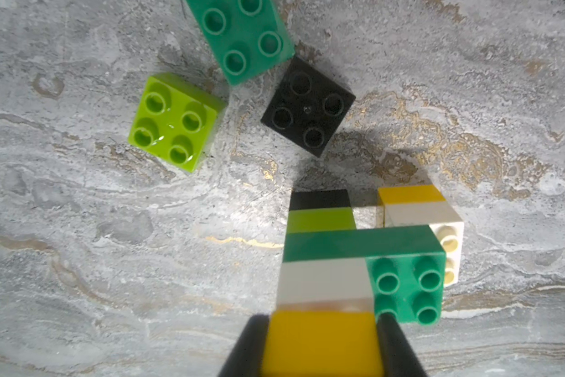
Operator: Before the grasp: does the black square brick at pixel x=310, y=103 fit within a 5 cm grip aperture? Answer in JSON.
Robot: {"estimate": true}
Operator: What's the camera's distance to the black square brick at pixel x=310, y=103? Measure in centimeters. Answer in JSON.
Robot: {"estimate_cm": 13.4}
